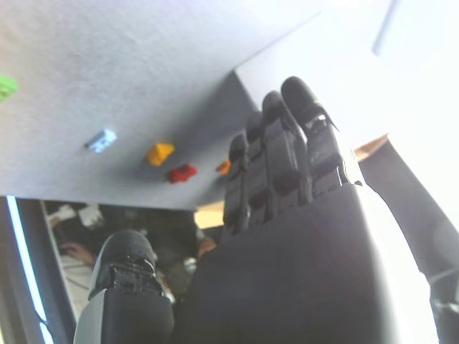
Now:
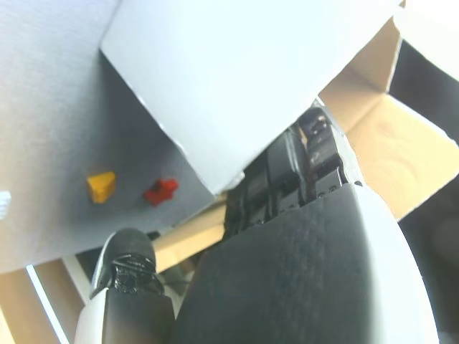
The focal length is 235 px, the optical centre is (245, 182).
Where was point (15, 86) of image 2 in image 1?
[182, 72]
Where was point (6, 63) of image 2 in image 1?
[190, 59]
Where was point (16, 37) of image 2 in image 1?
[206, 50]
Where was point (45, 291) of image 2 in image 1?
[24, 235]
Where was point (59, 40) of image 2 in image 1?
[220, 59]
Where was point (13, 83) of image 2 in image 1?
[183, 70]
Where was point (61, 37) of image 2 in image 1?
[222, 58]
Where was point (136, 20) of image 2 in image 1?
[268, 68]
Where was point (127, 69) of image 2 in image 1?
[253, 91]
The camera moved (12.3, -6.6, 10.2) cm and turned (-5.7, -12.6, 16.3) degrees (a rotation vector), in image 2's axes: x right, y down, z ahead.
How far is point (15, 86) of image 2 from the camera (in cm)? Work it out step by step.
In image 1: (182, 72)
Lens distortion: too large to triangulate
Estimated depth: about 17.3 cm
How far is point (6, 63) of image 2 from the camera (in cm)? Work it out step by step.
In image 1: (190, 59)
Lens distortion: too large to triangulate
Estimated depth: about 15.9 cm
